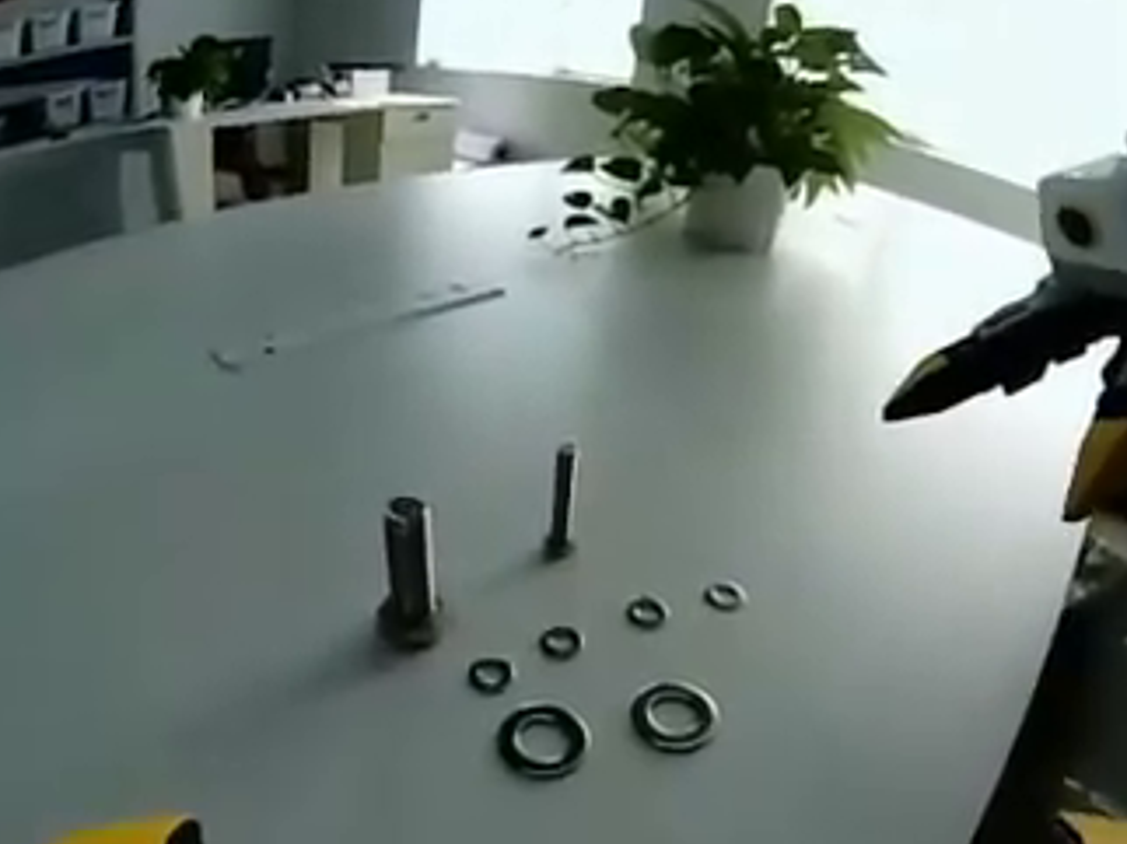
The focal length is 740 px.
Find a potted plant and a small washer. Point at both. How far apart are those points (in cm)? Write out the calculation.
Potted plant: at (743, 124), depth ≈ 86.2 cm
Small washer: at (526, 719), depth ≈ 29.4 cm
Difference across the image ≈ 62.7 cm
Depth difference = 86.2 - 29.4 = 56.8 cm
Distance = sqrt(difference across the image^2 + depth difference^2) = sqrt(62.7^2 + 56.8^2) = 84.6 cm
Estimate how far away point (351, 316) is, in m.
0.641
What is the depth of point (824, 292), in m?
0.882
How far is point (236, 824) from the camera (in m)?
0.233
